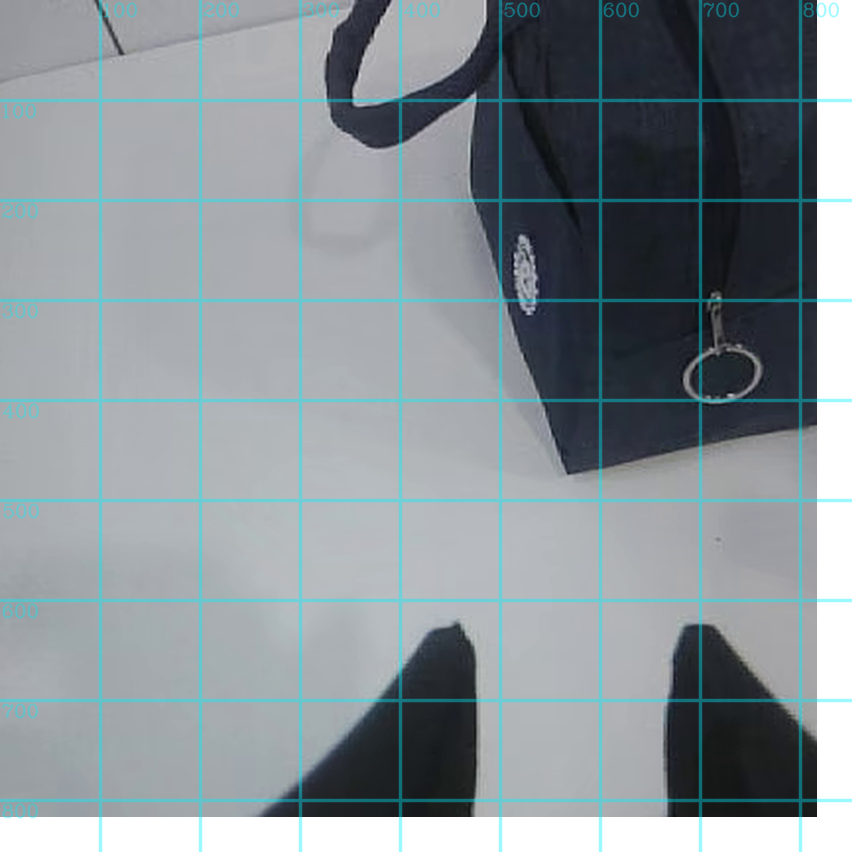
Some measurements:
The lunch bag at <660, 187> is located 0.223 metres from the end effector's fingertips.
